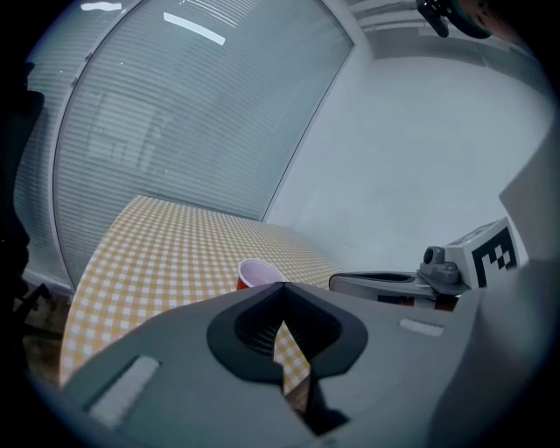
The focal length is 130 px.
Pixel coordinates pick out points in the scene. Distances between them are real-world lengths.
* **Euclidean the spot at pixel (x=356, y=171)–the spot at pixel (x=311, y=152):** 25.7 cm.
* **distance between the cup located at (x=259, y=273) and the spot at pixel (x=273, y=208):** 56.3 cm.
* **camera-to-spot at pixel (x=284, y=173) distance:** 69.8 cm.
